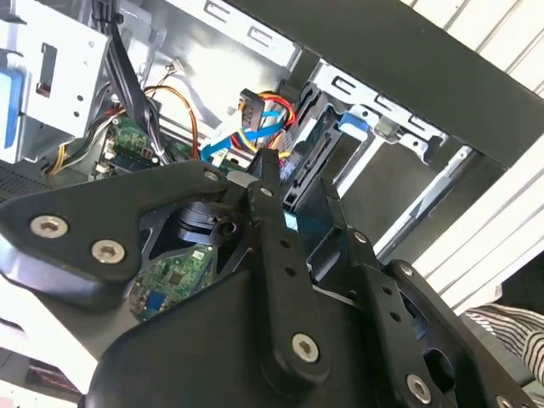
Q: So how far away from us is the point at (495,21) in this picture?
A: 301 mm
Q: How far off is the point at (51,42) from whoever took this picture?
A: 167 mm
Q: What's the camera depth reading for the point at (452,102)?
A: 165 mm
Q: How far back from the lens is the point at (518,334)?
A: 743 mm
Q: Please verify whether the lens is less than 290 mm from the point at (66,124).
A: yes
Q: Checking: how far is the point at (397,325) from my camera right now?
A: 80 mm
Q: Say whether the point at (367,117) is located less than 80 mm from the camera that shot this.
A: no
